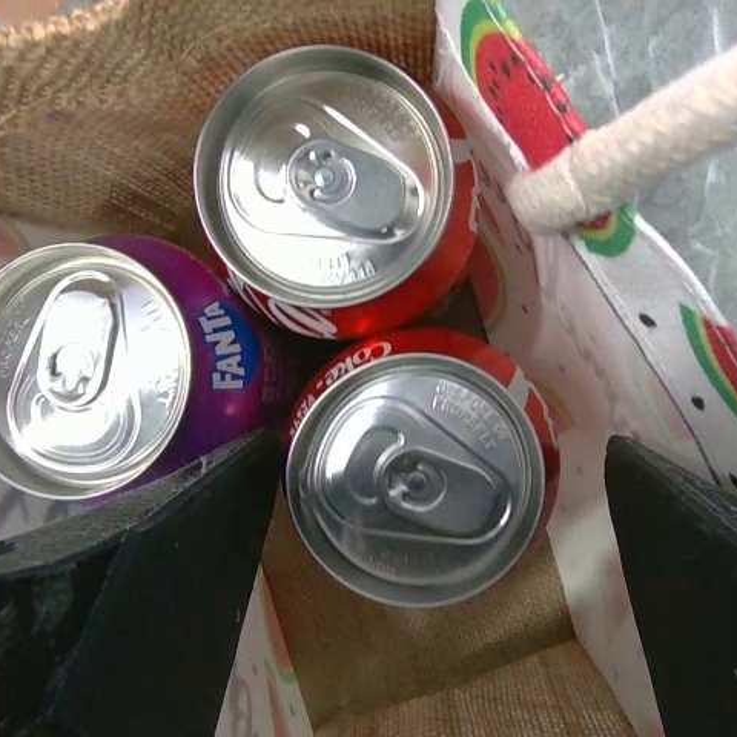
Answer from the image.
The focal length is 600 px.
1. Give me the range from the camera to the canvas bag at pixel x=82, y=108. Measure in metres.
around 0.111 meters
2. What's the minimum gripper opening that fits around the Coke can at pixel x=333, y=175 in metres?
around 0.058 meters
3. Estimate depth: the purple can at pixel x=112, y=361. Measure in metres.
around 0.125 meters
